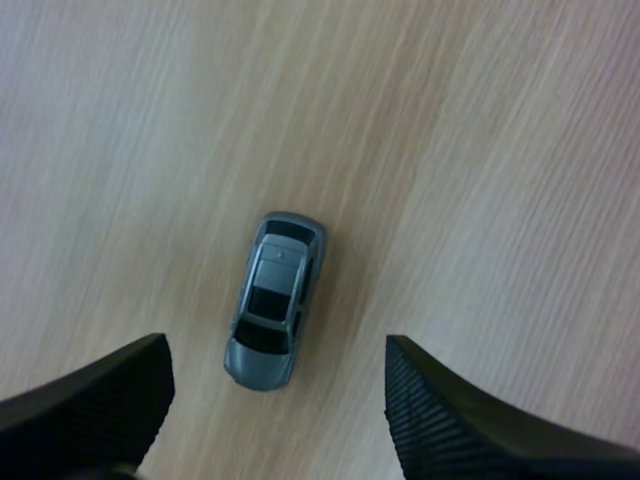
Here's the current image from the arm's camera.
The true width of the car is 2.6 centimetres.
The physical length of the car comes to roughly 6.8 centimetres.
